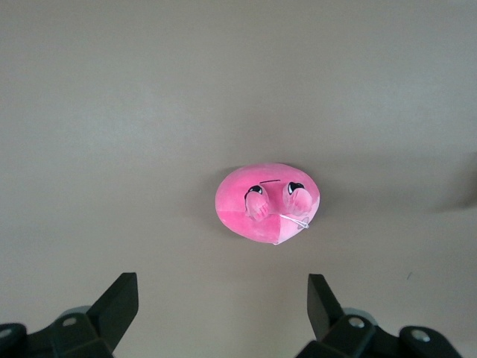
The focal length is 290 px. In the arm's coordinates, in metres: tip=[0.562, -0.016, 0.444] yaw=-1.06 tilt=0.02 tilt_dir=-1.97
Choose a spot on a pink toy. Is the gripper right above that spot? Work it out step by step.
Pink toy: at (267, 201)
Where the gripper would land: (232, 198)
Error right in the picture: about 0.052 m
Error up in the picture: about 0.005 m
Picture right, in the arm's axes = (cos(yaw), sin(yaw)) = (cos(-1.06), sin(-1.06)) = (0.489, -0.872)
Picture up, in the arm's axes = (-sin(yaw), cos(yaw)) = (0.872, 0.489)
Move = error right * picture right + error up * picture up = 0.052 * (0.489, -0.872) + 0.005 * (0.872, 0.489) = (0.030, -0.043) m
Goal = tip + move = (0.562, -0.016) + (0.030, -0.043) = (0.592, -0.059) m
Length of the move = sqrt(0.030^2 + (-0.043)^2) = 0.052 m
Lined up (within 0.02 m)? 0.052 >= 0.02, so no
